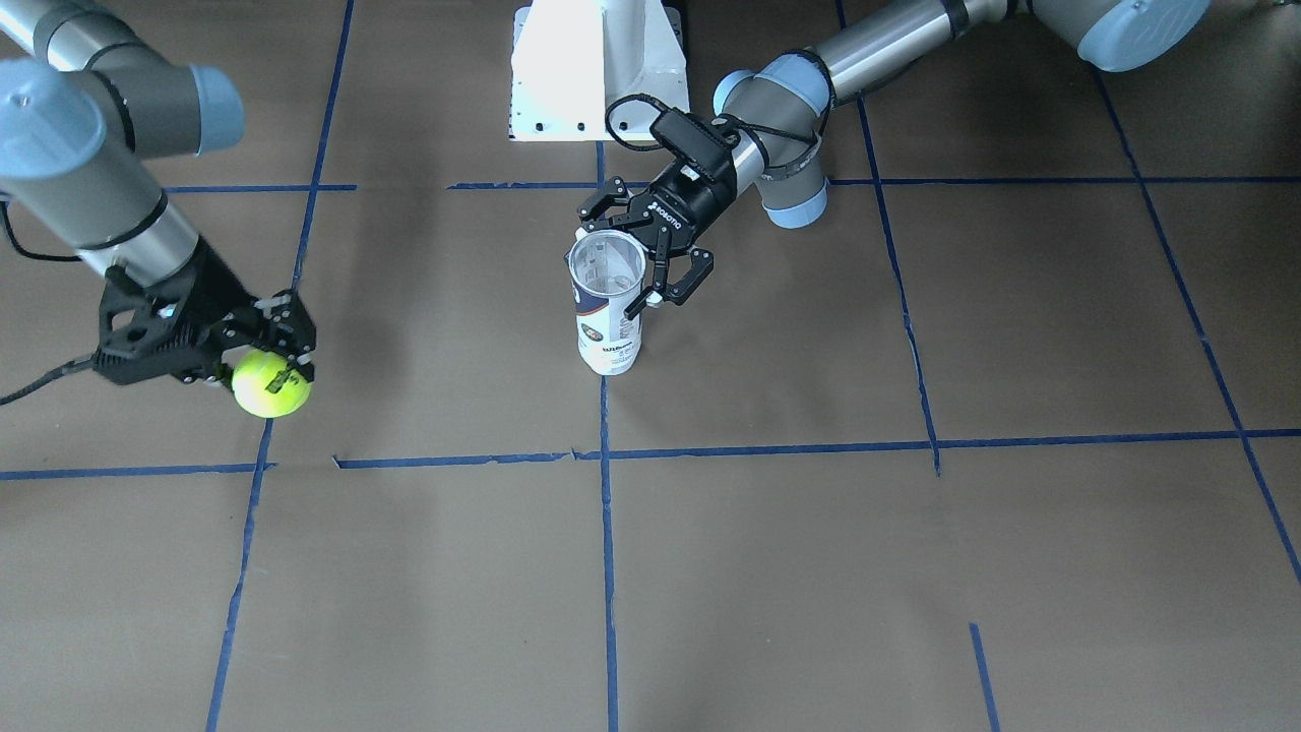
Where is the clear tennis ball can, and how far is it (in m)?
(607, 267), 0.772 m
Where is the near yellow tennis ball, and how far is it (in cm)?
(264, 383), 66.0 cm
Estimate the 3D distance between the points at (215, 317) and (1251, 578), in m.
1.11
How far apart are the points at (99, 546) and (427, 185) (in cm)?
57.9
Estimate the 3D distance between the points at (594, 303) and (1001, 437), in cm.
53.7
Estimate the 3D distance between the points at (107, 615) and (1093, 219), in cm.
132.9
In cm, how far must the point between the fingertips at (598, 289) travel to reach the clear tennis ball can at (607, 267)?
6.2
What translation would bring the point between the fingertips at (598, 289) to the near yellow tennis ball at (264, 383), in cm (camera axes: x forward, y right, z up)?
-5.9, -30.9, -9.6
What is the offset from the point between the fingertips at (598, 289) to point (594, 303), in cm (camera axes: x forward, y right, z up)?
-1.1, -0.3, -1.6
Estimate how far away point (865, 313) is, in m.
0.93
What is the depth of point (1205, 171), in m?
1.06
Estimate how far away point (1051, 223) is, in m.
1.01
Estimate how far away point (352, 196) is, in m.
0.97
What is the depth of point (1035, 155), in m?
1.06
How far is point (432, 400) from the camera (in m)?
0.85
